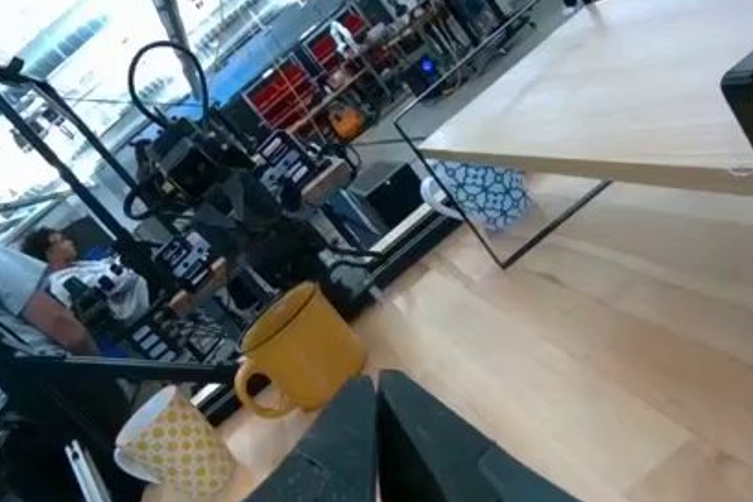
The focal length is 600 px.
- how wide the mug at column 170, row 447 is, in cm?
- 12.1 cm, roughly.
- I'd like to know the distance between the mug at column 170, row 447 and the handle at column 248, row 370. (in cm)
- About 10.9 cm.
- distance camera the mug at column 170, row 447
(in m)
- 0.601 m or so.
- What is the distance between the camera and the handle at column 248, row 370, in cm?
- Somewhere near 61.8 cm.
